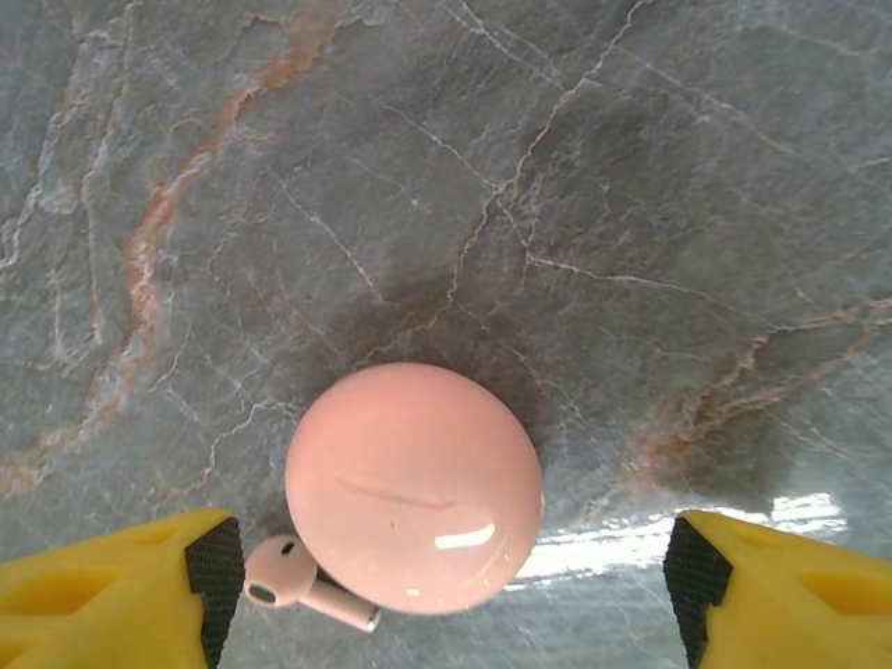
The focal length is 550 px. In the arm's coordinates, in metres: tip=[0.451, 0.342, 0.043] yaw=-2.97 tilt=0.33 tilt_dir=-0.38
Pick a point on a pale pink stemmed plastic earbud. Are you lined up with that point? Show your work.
Pale pink stemmed plastic earbud: pixel (285, 580)
Where the gripper would land: (456, 529)
Error right in the image ~ -0.040 m
Error up in the image ~ -0.026 m
Image right, in the arm's axes = (cos(yaw), sin(yaw)) = (cos(-2.97), sin(-2.97)) = (-0.985, -0.171)
Image up, in the arm's axes = (-sin(yaw), cos(yaw)) = (0.171, -0.985)
Move = error right * image right + error up * image up = -0.040 * (-0.985, -0.171) + (-0.026) * (0.171, -0.985) = (0.035, 0.032) m
New position = tip + move = (0.451, 0.342) + (0.035, 0.032) = (0.486, 0.374) m
Length of the move = sqrt(0.035**2 + 0.032**2) = 0.047 m
Lined up (within 0.02 m)? 0.047 >= 0.02, so no
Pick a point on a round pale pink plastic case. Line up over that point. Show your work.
Round pale pink plastic case: pixel (414, 487)
Where the gripper would land: (456, 529)
Error right in the image ~ -0.008 m
Error up in the image ~ 0.007 m
Image right, in the arm's axes = (cos(yaw), sin(yaw)) = (cos(-2.97), sin(-2.97)) = (-0.985, -0.171)
Image up, in the arm's axes = (-sin(yaw), cos(yaw)) = (0.171, -0.985)
Move = error right * image right + error up * image up = -0.008 * (-0.985, -0.171) + 0.007 * (0.171, -0.985) = (0.009, -0.006) m
New position = tip + move = (0.451, 0.342) + (0.009, -0.006) = (0.460, 0.336) m
Length of the move = sqrt(0.009**2 + (-0.006)**2) = 0.011 m
Lined up before moving (within 0.02 m)? 0.011 < 0.02, so yes
